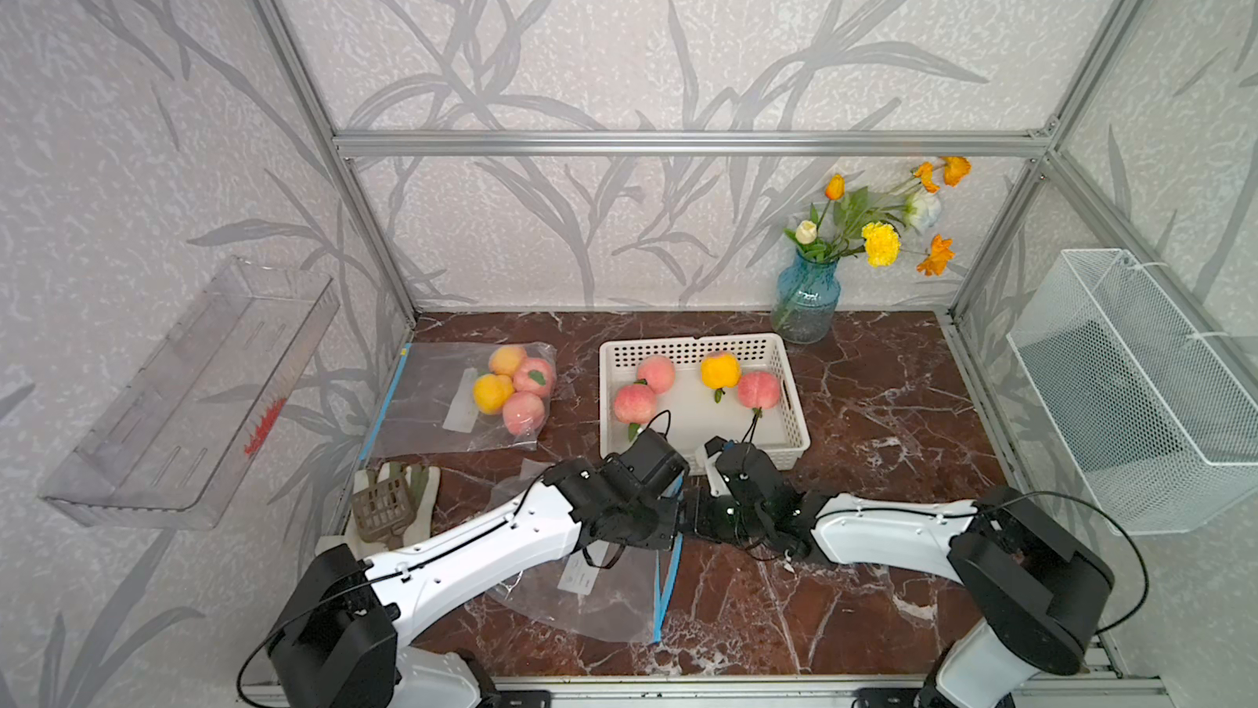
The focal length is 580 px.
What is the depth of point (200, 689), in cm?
71.7
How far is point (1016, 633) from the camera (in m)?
0.47
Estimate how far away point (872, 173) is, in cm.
103.7
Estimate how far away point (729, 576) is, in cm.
87.8
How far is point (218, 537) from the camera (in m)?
0.75
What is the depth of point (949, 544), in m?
0.50
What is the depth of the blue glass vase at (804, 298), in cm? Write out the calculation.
Opposite edges: (774, 291), (835, 306)
True size ≈ 12.0 cm
Size in pixels = √((835 - 774)² + (306 - 291)²) = 63 px
Distance = focal length × true size / size in pixels = 580 × 12.0 / 63 = 110.5 cm
